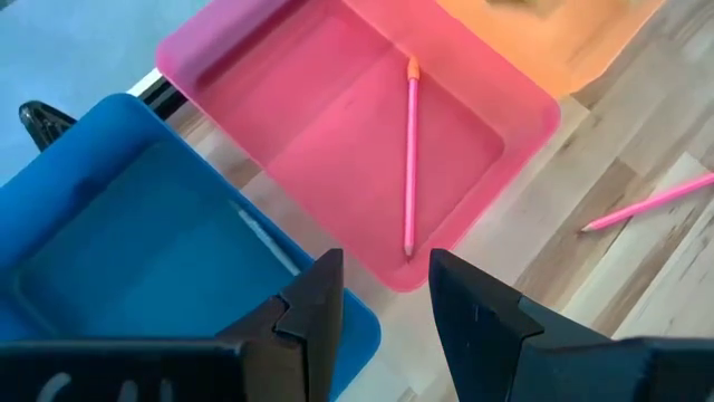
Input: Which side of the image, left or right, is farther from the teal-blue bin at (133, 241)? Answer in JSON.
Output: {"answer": "right"}
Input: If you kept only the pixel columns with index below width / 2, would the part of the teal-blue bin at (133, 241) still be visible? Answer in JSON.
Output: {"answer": "yes"}
